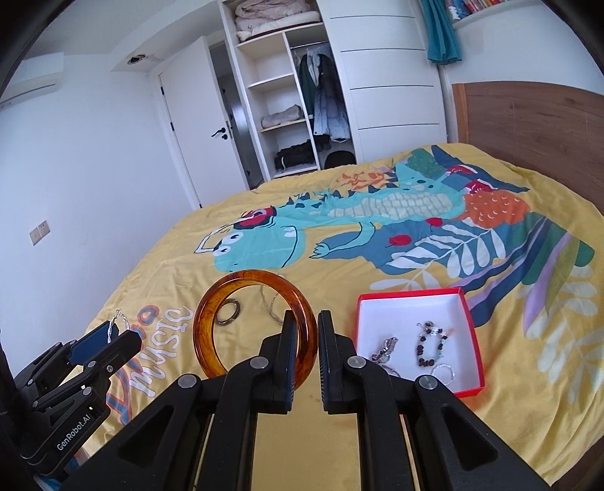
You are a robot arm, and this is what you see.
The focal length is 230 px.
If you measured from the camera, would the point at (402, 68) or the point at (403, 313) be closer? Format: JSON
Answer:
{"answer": "point at (403, 313)"}
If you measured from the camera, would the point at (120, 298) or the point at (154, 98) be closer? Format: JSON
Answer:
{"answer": "point at (120, 298)"}
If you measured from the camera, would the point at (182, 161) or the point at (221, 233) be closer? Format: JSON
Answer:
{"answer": "point at (221, 233)"}
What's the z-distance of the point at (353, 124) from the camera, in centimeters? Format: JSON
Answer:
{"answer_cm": 138.2}
